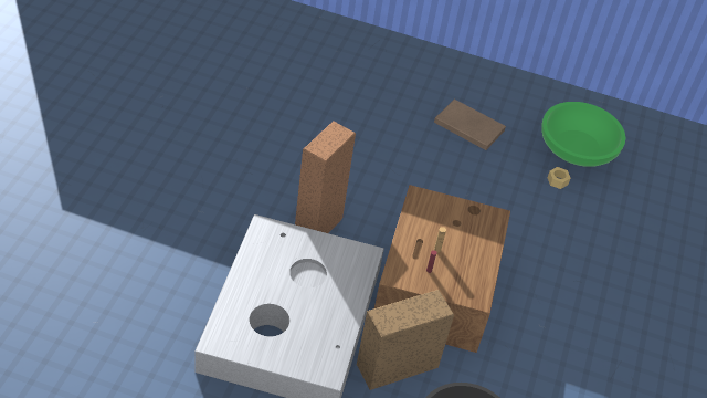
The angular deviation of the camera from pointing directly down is 43 deg.
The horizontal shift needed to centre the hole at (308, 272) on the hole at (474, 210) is 6.4 in.
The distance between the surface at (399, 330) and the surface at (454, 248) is 4.8 in.
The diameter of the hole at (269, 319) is 1.3 in.
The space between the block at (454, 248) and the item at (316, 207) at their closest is 2.2 in.
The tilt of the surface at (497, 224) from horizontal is 0 deg.
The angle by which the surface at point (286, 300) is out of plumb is 90 deg.
